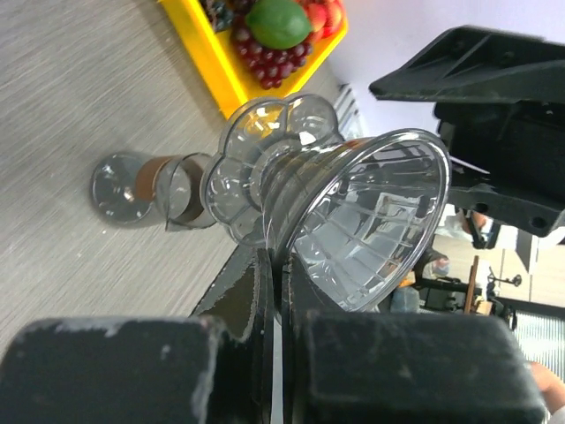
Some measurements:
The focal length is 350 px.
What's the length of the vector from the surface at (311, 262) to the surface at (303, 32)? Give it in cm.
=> Roughly 40.7 cm.
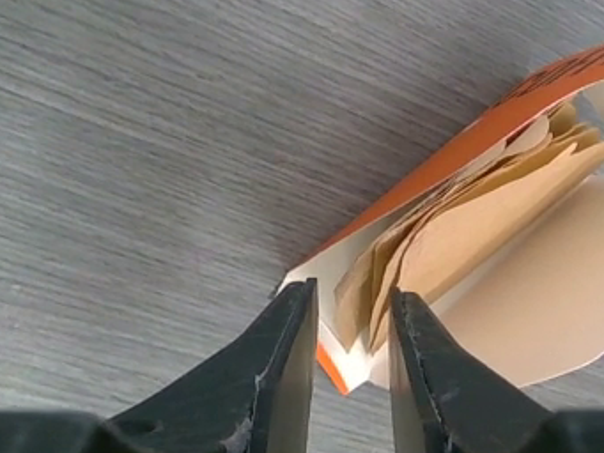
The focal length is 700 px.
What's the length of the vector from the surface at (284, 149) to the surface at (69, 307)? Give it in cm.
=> Roughly 8.9 cm.
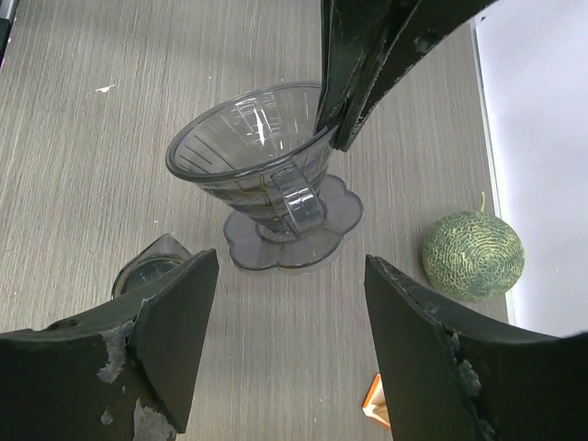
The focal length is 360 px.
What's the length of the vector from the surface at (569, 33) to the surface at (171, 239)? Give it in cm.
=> Roughly 65.9 cm.
